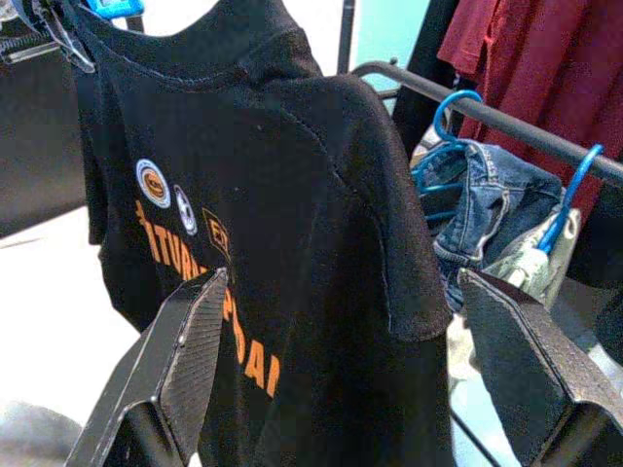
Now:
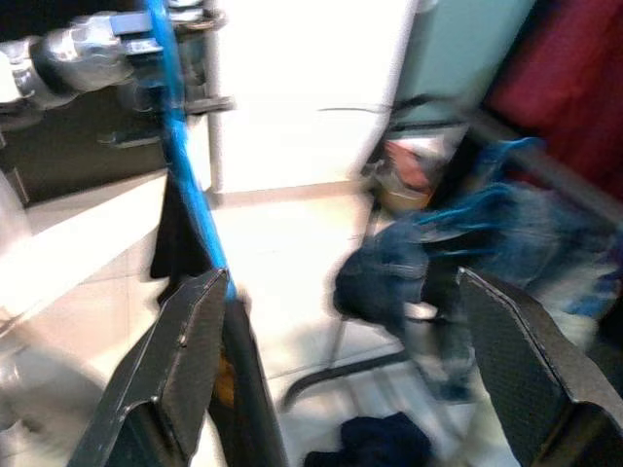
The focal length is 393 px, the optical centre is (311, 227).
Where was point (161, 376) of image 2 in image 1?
on the gripper
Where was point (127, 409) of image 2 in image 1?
on the gripper
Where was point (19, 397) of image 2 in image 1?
out of view
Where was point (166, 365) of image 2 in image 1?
on the gripper
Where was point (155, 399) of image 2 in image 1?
on the gripper
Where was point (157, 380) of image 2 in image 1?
on the gripper
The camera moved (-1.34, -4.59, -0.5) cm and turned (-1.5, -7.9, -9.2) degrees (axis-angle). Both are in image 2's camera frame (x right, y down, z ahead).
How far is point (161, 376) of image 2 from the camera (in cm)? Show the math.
Same point in image 1: it moves with the camera, so can't triangulate
Estimated depth ≈ 6.9 cm
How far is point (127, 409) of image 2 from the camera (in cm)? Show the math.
Same point in image 1: it moves with the camera, so can't triangulate
Estimated depth ≈ 6.4 cm
